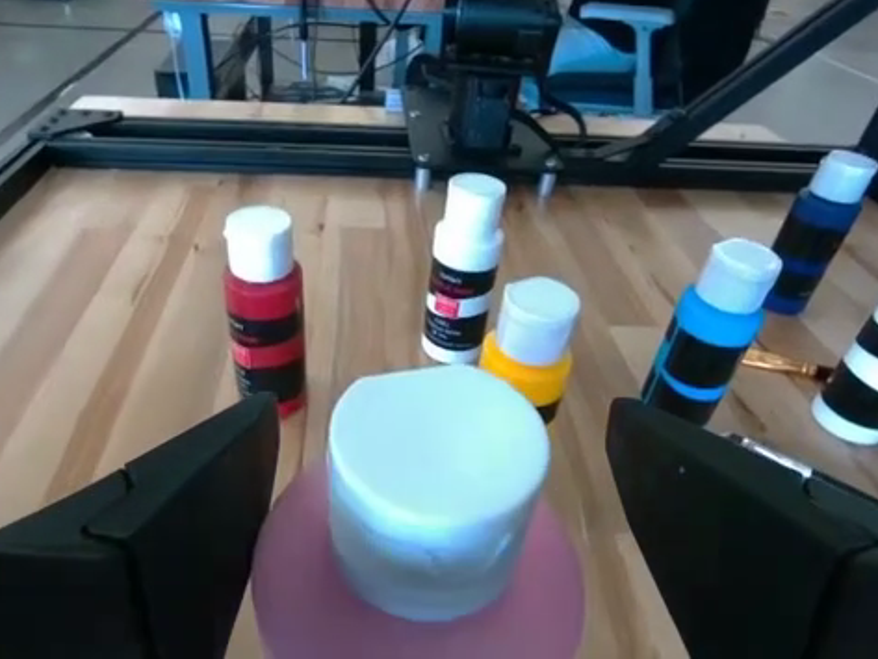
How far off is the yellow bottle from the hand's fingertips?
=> I'd put it at 11 cm.
